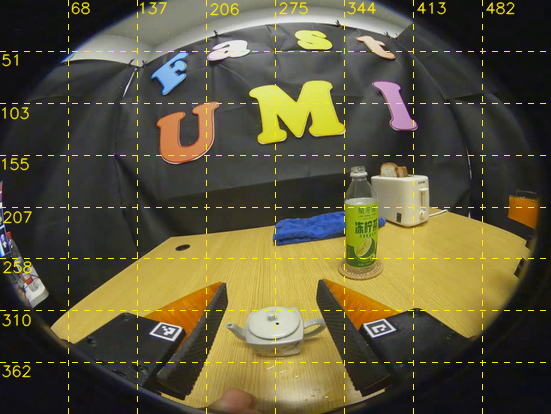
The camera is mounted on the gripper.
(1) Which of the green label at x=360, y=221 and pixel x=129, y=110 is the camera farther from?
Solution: pixel x=129, y=110
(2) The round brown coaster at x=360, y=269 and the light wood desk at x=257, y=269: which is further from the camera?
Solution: light wood desk
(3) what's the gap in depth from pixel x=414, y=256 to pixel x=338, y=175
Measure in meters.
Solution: 0.322
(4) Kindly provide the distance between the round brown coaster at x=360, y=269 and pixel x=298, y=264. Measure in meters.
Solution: 0.131
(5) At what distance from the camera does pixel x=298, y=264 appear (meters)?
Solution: 0.359
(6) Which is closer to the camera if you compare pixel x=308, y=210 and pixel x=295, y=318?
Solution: pixel x=295, y=318
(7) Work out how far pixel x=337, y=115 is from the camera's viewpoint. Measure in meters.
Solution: 0.582
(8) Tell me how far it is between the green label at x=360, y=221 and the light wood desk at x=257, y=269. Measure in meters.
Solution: 0.232
